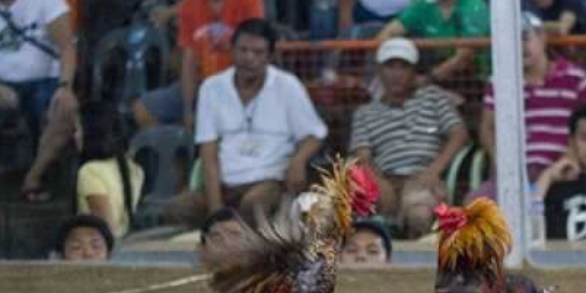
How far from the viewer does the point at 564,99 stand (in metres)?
10.7

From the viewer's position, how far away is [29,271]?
442 inches

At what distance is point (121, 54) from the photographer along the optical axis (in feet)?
37.3

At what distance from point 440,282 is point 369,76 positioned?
500 centimetres

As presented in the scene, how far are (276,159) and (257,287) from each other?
4699 mm

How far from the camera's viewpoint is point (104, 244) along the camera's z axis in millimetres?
11443

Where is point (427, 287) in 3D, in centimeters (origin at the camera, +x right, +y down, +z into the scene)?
(69, 72, 1011)

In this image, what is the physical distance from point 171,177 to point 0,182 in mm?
1138

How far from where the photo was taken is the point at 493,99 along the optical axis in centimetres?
1072

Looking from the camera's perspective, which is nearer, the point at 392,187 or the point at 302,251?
the point at 302,251

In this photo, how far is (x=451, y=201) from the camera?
1072 centimetres

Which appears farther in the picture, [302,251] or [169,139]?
[169,139]

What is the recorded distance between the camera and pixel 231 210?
10.9 metres

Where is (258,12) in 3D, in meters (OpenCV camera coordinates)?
(-0.19, -0.74, 11.10)

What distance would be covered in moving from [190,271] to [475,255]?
5347mm

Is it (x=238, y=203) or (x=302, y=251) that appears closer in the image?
(x=302, y=251)

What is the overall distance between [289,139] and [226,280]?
4730 millimetres

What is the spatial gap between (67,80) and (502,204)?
2.64 metres

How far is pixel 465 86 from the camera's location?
425 inches

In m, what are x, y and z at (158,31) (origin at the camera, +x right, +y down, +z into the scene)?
(-0.75, -0.65, 11.26)

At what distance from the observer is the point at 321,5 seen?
10998mm
